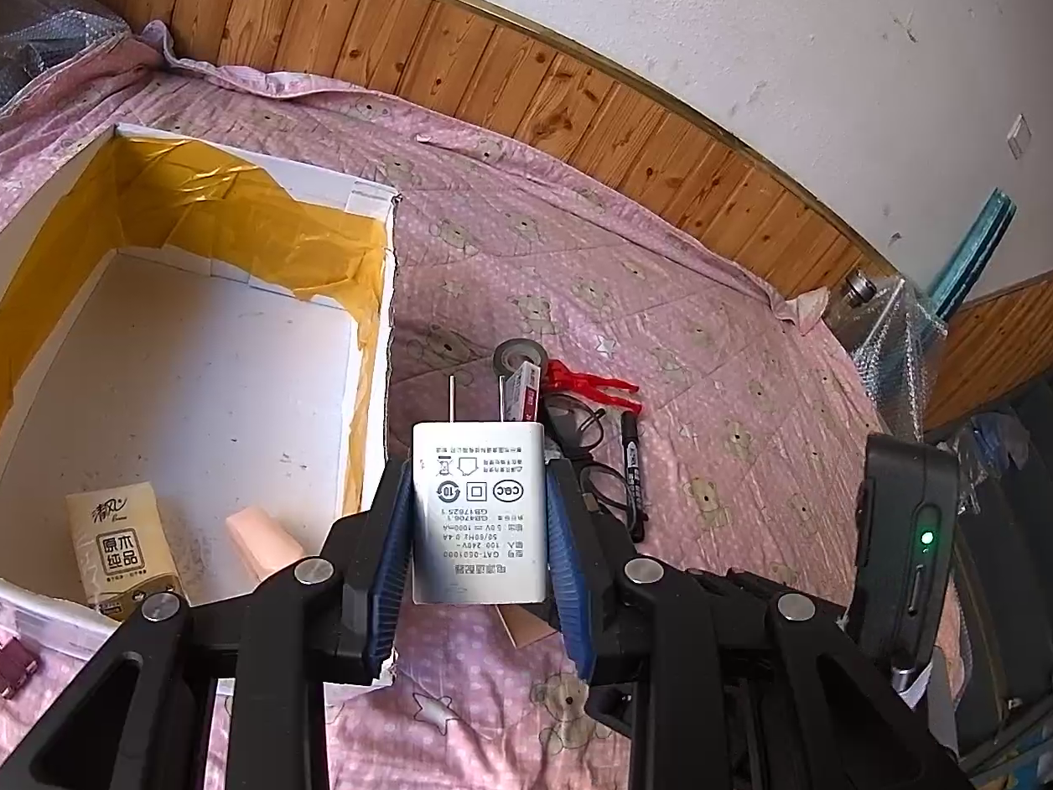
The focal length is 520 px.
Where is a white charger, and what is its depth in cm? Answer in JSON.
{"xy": [479, 549], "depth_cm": 10.6}
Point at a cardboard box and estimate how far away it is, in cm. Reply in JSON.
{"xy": [176, 319], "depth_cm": 34.1}
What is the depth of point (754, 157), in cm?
72.3
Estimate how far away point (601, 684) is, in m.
0.067
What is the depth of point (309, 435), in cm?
32.9
